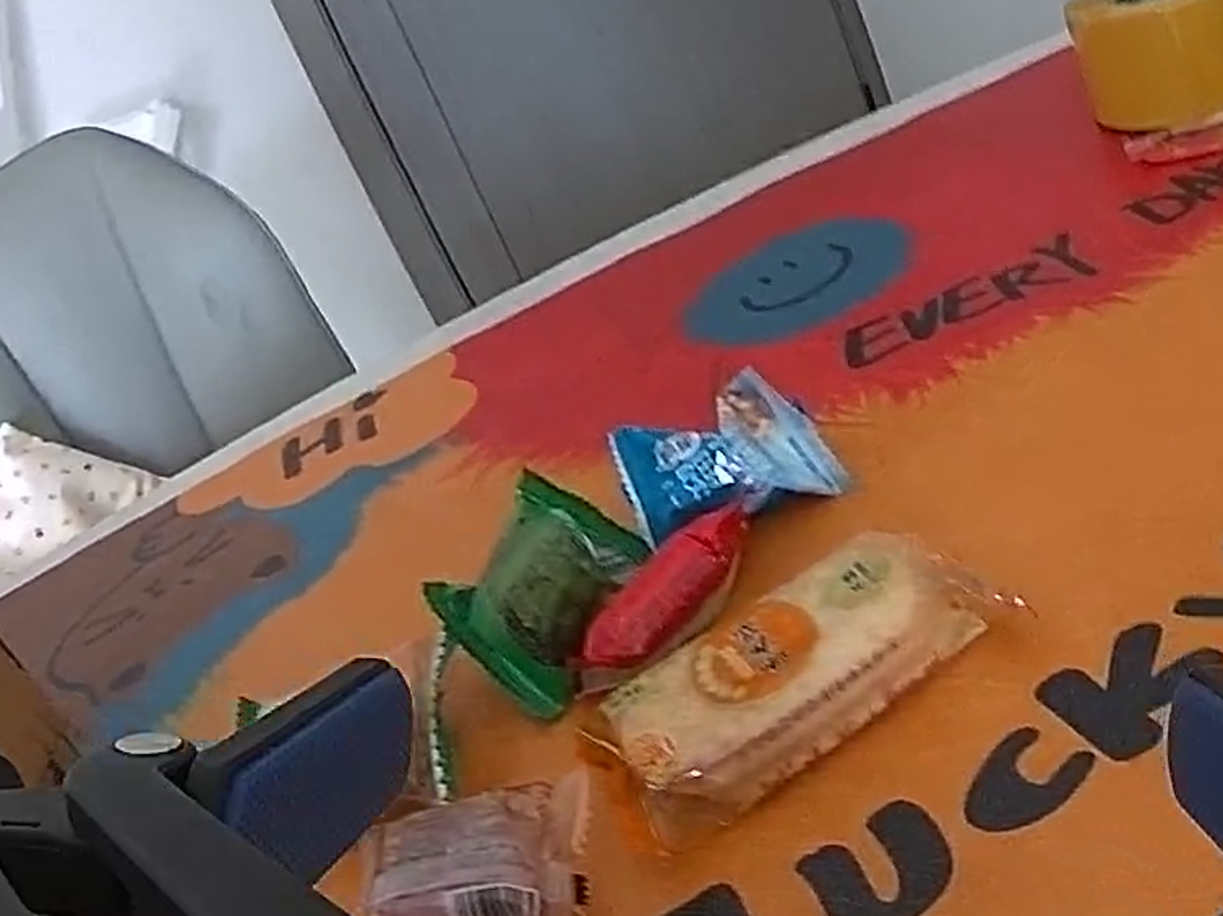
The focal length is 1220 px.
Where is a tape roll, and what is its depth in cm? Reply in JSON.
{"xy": [1168, 52], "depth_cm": 44.7}
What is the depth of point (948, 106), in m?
0.575
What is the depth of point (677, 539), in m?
0.308
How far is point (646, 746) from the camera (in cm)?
25.2
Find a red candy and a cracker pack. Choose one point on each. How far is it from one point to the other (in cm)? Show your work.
Red candy: at (669, 587), depth ≈ 29.9 cm
Cracker pack: at (795, 675), depth ≈ 25.3 cm
Difference in the image plane ≈ 3.3 cm
Depth difference = 29.9 − 25.3 = 4.6 cm
Straight-line distance = √(difference in the image plane² + depth difference²) = √(3.3² + 4.6²) = 5.7 cm
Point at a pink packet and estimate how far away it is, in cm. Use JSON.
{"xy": [471, 877], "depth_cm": 23.4}
